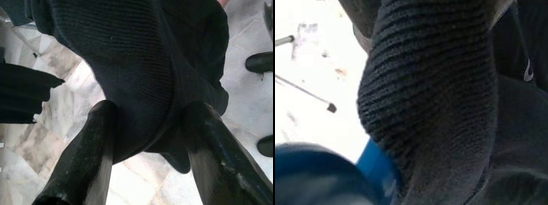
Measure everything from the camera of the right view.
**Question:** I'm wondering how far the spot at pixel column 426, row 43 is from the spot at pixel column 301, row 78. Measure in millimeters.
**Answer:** The distance is about 1291 millimeters.

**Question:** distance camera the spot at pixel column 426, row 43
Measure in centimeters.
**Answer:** The camera is 6 centimeters from the spot at pixel column 426, row 43.

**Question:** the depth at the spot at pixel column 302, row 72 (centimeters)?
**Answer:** I'd estimate 127 centimeters.

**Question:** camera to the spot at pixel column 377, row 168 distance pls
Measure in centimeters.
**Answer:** 8 centimeters or so.

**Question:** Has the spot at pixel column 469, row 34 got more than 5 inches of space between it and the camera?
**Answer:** no

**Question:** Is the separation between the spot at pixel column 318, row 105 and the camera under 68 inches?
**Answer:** yes

